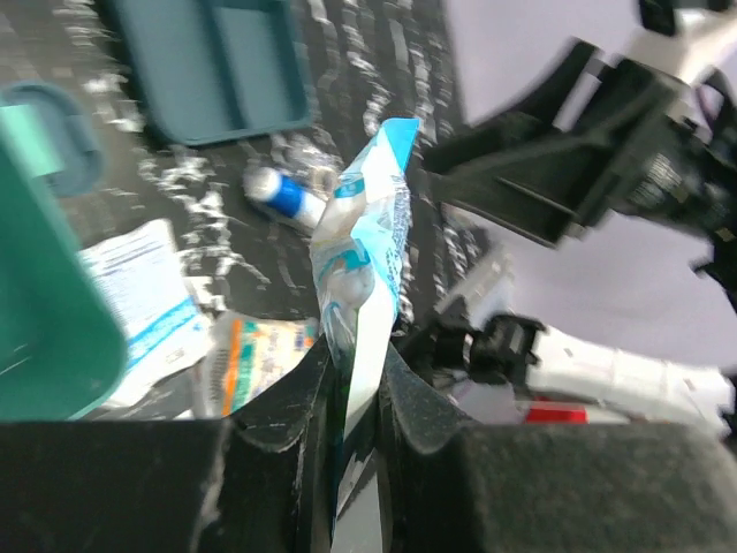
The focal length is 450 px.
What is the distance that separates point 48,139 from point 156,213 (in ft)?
0.46

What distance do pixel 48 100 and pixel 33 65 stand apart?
0.392ft

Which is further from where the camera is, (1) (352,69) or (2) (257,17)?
(1) (352,69)

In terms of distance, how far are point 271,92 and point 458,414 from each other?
1.314 feet

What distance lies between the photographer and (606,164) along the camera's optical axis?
0.24m

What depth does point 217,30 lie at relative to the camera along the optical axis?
35.5cm

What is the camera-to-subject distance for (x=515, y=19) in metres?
0.66

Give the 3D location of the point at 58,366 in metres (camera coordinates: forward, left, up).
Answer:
(0.236, 0.160, -0.046)

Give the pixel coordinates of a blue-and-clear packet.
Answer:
(363, 255)

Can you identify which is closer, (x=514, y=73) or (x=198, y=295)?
(x=198, y=295)

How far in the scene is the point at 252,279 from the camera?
40.6cm

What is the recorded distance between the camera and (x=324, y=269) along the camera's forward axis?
126 millimetres

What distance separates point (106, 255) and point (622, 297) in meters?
0.77

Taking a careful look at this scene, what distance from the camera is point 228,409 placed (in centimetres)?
37.1

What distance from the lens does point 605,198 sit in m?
0.25

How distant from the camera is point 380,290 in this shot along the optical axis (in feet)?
0.36

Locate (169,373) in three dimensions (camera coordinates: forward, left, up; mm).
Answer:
(331, 140, -69)

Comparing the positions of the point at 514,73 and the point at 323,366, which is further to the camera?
the point at 514,73
